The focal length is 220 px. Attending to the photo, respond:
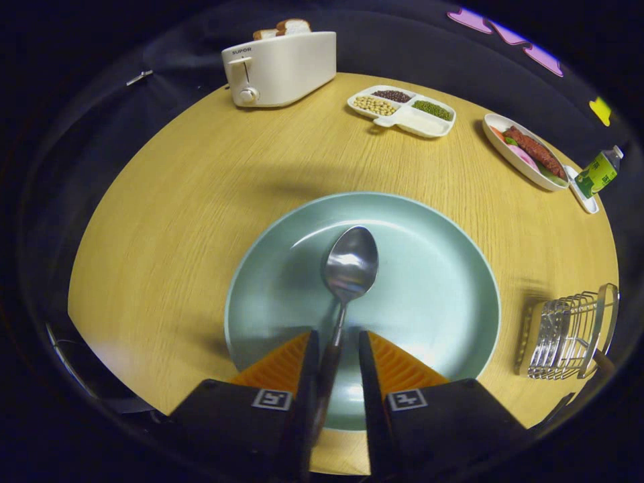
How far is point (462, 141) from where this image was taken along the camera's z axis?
0.804ft

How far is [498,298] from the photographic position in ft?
0.400

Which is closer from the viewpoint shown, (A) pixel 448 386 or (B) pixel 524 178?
(A) pixel 448 386

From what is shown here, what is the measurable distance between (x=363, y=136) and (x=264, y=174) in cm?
13.4

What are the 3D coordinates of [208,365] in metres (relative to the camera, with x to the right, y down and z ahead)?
(-0.099, 0.117, 0.138)

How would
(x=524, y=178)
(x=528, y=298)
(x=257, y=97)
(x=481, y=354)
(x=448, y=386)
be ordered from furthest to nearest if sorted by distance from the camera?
(x=257, y=97) > (x=524, y=178) > (x=528, y=298) > (x=481, y=354) > (x=448, y=386)

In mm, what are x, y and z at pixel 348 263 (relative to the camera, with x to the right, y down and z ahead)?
(19, 18, 158)

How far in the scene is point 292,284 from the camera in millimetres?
159

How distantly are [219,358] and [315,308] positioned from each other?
0.098 m

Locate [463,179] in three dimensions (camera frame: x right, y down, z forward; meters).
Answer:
(0.162, -0.086, 0.209)

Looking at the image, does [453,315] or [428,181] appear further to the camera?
[428,181]

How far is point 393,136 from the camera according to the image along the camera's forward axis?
0.247 metres

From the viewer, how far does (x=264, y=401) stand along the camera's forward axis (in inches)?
2.28

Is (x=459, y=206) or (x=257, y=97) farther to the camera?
(x=257, y=97)

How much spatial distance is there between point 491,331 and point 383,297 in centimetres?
9.4

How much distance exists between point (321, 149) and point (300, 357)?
0.236 metres

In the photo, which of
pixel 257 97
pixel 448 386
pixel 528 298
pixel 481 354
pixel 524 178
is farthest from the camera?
pixel 257 97

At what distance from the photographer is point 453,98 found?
0.330 m

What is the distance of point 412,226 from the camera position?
171 millimetres

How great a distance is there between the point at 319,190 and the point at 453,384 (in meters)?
0.201

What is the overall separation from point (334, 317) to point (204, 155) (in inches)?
11.23

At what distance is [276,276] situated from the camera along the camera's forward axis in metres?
0.160

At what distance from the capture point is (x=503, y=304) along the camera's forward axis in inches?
5.67
